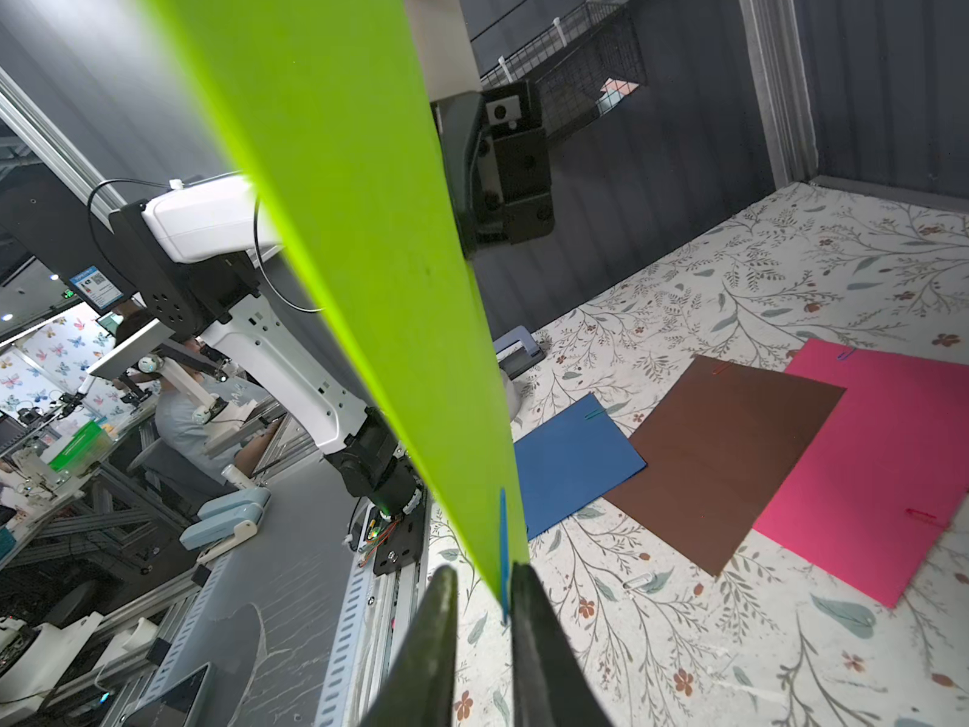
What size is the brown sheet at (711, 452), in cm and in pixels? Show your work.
Physical size ≈ 20.7 cm
Edge pixels: (655, 534), (767, 371)
Apparent size = √((767 − 655)² + (534 − 371)²) = 198 px
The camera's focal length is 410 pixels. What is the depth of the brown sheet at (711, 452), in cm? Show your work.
Depth = focal length × physical size / apparent size = 410 × 20.7 / 198 = 42.9 cm
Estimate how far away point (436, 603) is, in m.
0.079
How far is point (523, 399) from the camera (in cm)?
64.2
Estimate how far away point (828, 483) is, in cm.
32.8
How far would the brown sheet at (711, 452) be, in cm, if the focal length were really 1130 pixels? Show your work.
Depth = focal length × physical size / apparent size = 1130 × 20.7 / 198 = 118.1 cm
